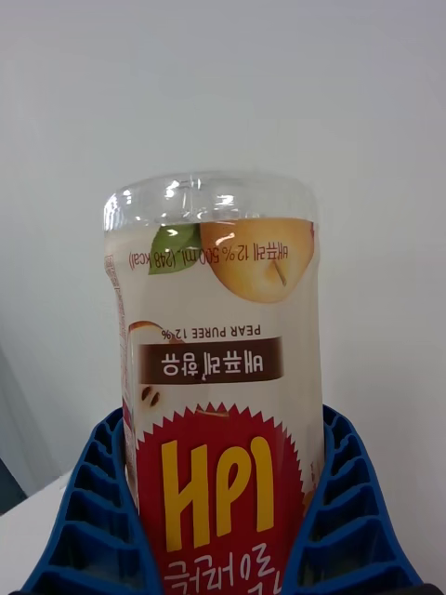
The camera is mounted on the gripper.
- Say the depth of the surface at (52, 509).
a. 23.7 in
b. 8.5 in
c. 39.5 in
d. 14.2 in
- a. 23.7 in
- distance camera the surface at (32, 507)
a. 24.0 in
b. 15.7 in
c. 10.2 in
- a. 24.0 in
- what depth is the surface at (43, 404) at
a. 36.2 in
b. 61.7 in
- a. 36.2 in
- What's the depth to the surface at (419, 183)?
a. 8.8 in
b. 14.0 in
- a. 8.8 in
- Can you tell how far the surface at (361, 118) is from the camera?
a. 9.0 in
b. 12.8 in
- a. 9.0 in
- The surface at (361, 118) to the surface at (380, 120), how far?
a. 0.5 in
b. 1.8 in
c. 0.9 in
- a. 0.5 in
